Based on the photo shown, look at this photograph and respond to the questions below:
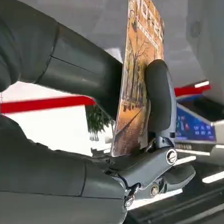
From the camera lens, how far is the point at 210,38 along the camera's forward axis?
3.465 feet

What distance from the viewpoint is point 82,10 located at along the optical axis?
68.65 inches

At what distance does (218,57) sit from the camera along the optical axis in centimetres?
105.3

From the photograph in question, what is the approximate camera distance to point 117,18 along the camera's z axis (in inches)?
75.37

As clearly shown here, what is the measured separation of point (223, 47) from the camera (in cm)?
106.7

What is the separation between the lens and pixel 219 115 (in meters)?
0.951

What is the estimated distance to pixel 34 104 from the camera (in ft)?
2.980

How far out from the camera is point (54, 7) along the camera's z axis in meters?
1.665

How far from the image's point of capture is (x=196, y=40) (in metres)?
1.164
